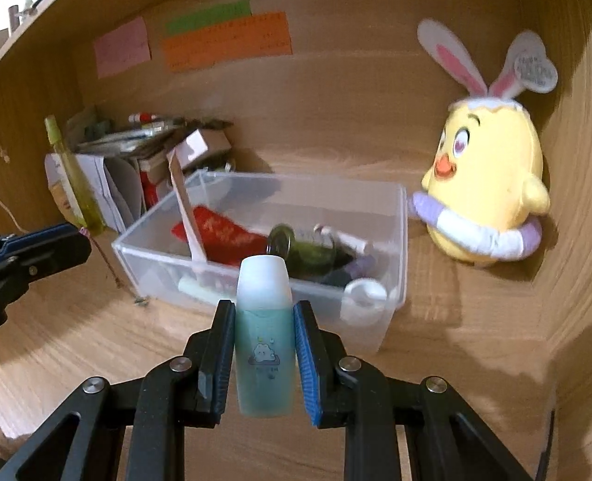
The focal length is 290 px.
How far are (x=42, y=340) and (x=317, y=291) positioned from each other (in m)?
0.33

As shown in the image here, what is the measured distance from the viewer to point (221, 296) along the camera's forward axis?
0.763ft

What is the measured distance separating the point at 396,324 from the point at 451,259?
120 millimetres

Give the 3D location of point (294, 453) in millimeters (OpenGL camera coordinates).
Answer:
(4, -147, -159)

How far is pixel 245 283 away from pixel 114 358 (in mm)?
205

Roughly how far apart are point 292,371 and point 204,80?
427mm

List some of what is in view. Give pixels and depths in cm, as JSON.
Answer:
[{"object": "teal bottle", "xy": [264, 349], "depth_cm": 10.6}]

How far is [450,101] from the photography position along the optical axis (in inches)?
12.03

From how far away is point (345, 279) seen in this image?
0.26 meters

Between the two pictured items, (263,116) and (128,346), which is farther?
(263,116)

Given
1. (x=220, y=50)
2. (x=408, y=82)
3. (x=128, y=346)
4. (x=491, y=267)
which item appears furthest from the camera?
(x=220, y=50)

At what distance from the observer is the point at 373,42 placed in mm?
292

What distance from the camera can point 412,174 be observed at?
0.39 metres

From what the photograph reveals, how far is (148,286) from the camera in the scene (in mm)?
271

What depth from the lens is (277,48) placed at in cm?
32.7

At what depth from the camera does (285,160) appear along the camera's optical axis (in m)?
0.43

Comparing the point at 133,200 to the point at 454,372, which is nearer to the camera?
the point at 454,372

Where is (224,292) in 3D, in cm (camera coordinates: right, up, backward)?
(-5.8, -4.2, -22.6)
